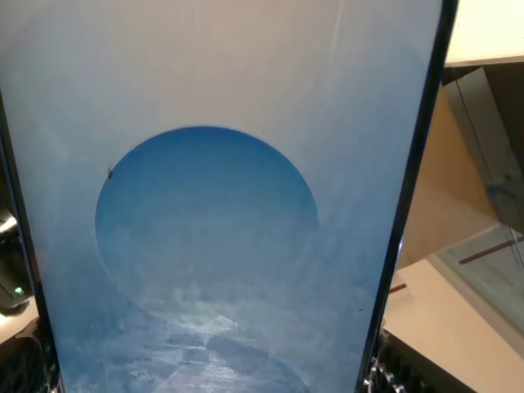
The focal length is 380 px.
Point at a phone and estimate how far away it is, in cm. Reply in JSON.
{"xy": [213, 122], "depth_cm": 7.1}
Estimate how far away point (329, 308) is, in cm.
8.5
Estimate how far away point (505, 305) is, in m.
2.615
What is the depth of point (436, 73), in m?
0.067
